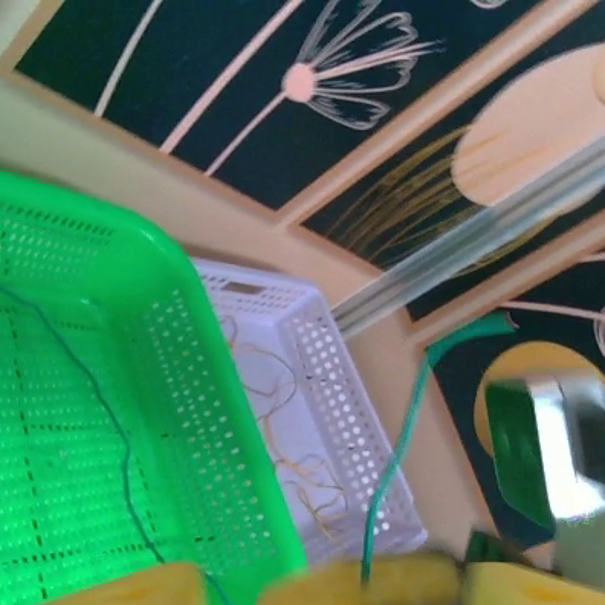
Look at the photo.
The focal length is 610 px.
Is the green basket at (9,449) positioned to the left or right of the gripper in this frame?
My answer: left.
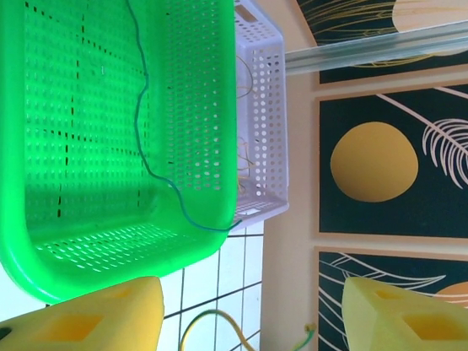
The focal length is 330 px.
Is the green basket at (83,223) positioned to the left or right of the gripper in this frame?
My answer: left.
